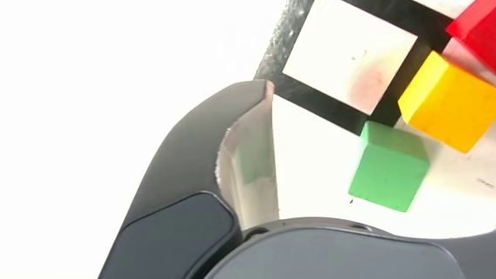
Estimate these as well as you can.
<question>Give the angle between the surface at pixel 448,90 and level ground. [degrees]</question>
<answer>2</answer>
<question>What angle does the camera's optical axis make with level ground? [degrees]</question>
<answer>59</answer>
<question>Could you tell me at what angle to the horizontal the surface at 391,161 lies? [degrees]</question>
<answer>7</answer>
